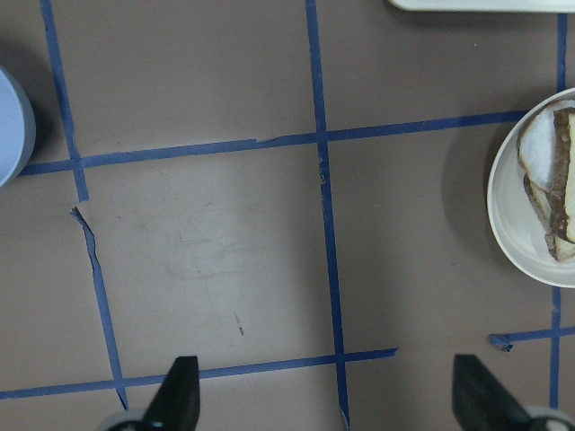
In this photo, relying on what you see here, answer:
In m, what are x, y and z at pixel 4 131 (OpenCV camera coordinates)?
(-0.268, -0.081, 0.390)

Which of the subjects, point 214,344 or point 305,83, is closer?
point 305,83

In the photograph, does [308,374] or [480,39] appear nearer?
[480,39]

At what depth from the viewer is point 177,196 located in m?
0.416

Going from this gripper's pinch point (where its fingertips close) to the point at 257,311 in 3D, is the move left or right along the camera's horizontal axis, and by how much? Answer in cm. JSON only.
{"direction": "left", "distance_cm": 4.7}

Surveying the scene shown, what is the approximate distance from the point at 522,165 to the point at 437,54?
0.136 meters

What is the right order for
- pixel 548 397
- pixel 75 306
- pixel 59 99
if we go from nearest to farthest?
pixel 59 99
pixel 75 306
pixel 548 397

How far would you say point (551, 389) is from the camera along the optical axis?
47.3 cm

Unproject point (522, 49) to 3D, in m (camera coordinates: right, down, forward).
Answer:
(0.226, -0.163, 0.404)

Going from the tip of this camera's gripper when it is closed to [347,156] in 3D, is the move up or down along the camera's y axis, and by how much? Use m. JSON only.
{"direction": "up", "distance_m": 0.118}

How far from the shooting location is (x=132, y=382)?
1.479ft

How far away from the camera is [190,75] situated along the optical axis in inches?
15.58

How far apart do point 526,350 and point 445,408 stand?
0.111m

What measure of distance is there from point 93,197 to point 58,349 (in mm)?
170

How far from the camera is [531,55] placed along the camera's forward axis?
0.405 meters

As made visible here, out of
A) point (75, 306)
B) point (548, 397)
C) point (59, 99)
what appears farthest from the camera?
point (548, 397)

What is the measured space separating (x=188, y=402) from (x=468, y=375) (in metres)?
0.089

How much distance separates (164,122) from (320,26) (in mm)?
174

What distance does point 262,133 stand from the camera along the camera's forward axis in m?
0.408

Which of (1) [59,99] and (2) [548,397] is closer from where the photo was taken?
(1) [59,99]

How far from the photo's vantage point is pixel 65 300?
0.431 metres

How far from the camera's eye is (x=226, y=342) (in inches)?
17.58

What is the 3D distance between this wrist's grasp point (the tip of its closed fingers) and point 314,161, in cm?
27.9

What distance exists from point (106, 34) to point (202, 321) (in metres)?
0.297

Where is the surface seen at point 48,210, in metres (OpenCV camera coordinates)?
(-0.240, -0.007, 0.413)

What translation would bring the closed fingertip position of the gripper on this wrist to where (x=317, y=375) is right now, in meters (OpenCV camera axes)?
(0.018, 0.117, 0.298)

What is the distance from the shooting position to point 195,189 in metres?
0.416
